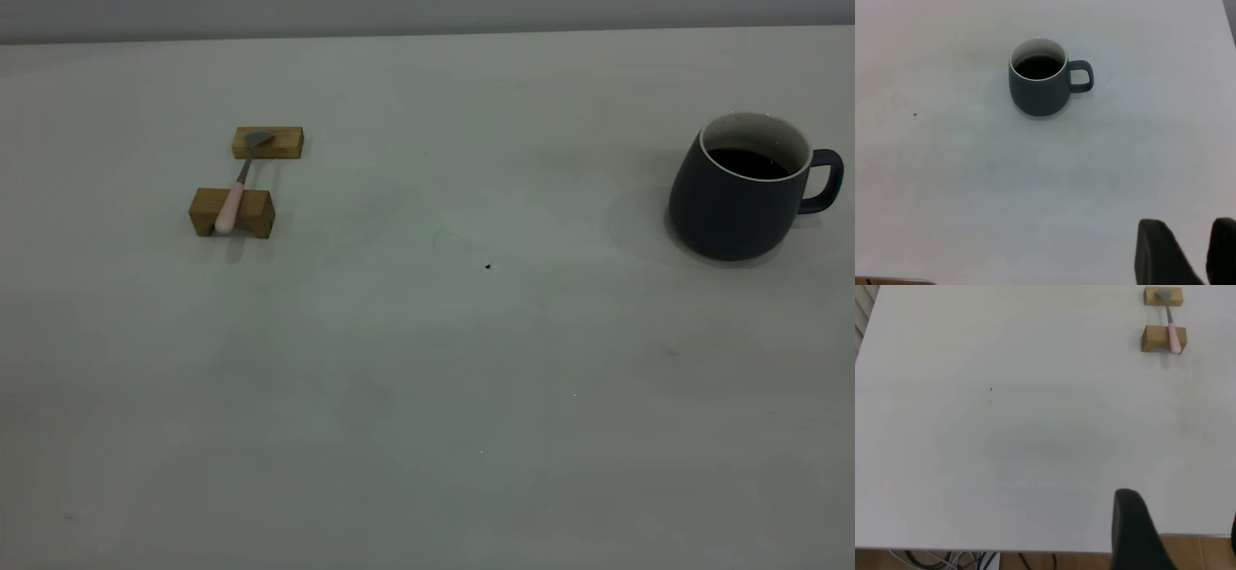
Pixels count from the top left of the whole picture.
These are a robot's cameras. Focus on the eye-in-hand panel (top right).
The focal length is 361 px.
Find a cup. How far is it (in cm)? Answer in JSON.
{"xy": [1037, 96], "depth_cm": 51.8}
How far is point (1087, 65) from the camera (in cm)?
56.6
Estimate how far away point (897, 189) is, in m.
0.526
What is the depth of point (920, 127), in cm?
57.6
